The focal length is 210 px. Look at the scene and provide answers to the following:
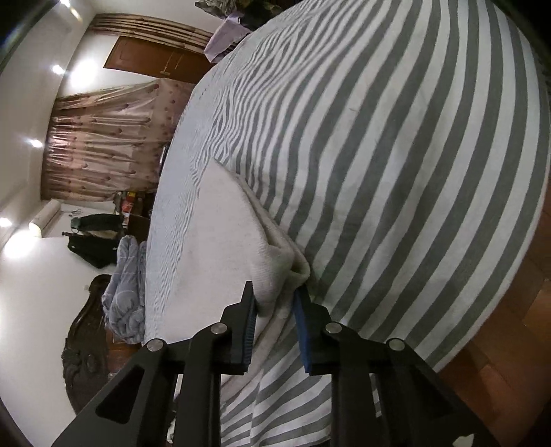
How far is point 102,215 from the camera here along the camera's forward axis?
76.47 inches

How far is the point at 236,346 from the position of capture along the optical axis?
6.9 centimetres

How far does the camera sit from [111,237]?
206.9cm

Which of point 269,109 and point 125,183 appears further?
point 125,183

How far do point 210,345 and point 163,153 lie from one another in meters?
3.431

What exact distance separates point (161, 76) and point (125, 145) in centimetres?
121.8

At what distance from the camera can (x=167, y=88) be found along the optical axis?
2355 millimetres

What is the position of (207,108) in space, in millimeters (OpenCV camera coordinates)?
(-147, -275, 398)

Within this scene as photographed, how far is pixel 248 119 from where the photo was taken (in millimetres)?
190

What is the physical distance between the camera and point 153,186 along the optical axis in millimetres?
3036

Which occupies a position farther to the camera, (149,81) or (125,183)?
(125,183)

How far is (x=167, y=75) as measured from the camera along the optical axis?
226.2cm

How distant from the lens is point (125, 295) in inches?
40.66

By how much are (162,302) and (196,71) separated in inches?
136.03

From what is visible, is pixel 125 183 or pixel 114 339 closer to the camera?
pixel 114 339

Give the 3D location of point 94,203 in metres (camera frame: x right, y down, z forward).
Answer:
(-2.996, -0.478, 2.582)

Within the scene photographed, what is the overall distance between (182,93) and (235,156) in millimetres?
3365

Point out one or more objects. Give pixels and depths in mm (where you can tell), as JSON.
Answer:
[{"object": "wooden floor", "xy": [510, 344]}, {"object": "wooden door", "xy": [155, 58]}, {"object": "crumpled blue quilt", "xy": [126, 292], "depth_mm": 1045}]
